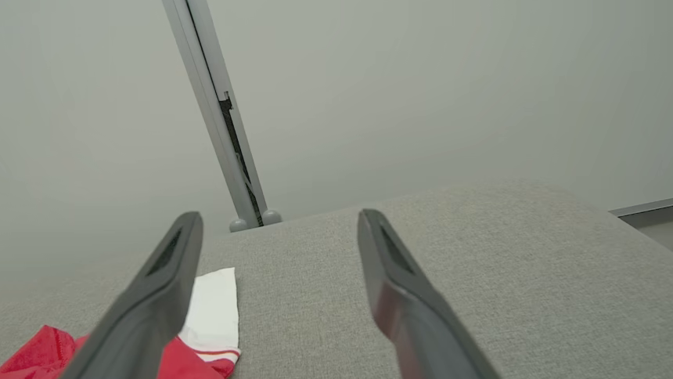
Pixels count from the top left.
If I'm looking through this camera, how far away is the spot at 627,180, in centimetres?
87 centimetres
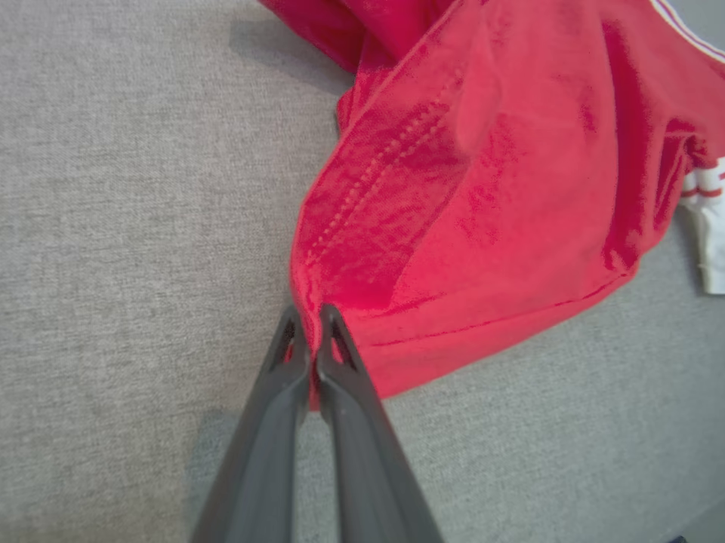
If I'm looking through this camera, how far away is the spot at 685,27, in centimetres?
33 centimetres
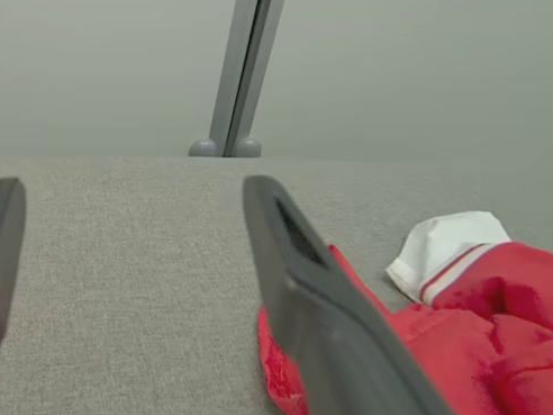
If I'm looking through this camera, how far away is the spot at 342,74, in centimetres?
82 centimetres
